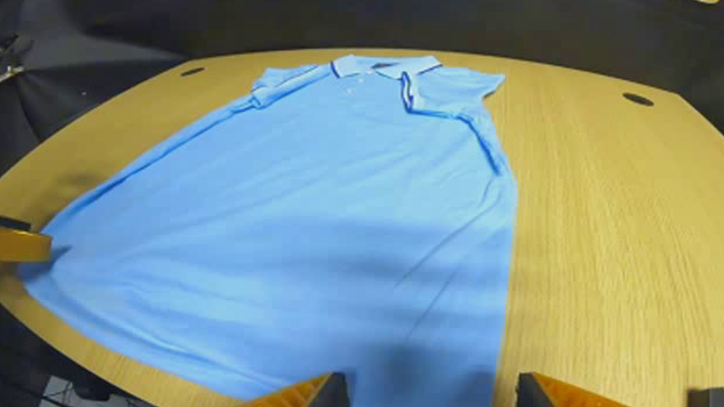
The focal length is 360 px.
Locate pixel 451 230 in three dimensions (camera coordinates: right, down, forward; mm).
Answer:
(64, 22, 248)

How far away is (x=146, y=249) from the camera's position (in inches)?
10.19

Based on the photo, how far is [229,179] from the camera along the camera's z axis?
0.329 meters

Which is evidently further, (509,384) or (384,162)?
(384,162)

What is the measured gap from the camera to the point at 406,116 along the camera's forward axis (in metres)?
0.400

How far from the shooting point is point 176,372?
177 millimetres

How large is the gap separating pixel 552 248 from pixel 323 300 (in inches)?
6.62

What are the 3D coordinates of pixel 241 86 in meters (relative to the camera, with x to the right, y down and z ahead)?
(-0.223, -0.240, 0.561)

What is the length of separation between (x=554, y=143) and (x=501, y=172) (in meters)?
0.107

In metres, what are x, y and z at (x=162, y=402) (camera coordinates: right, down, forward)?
(-0.143, 0.134, 0.161)

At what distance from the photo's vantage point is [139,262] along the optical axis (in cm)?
24.5

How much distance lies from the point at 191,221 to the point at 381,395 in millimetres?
226

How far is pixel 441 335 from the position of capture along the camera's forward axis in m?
0.183

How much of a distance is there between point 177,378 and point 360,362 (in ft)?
0.416

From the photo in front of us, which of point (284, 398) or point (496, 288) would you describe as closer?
point (284, 398)

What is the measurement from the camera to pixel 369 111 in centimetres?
41.6

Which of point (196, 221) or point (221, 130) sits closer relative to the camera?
point (196, 221)

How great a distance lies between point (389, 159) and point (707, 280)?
1.048 feet

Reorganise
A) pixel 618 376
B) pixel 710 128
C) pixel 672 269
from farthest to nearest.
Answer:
pixel 710 128, pixel 672 269, pixel 618 376

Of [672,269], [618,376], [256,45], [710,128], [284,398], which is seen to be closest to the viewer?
[284,398]

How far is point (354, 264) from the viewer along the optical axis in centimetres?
23.0

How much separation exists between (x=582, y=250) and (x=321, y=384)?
0.212 m

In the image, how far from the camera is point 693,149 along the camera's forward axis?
0.339m
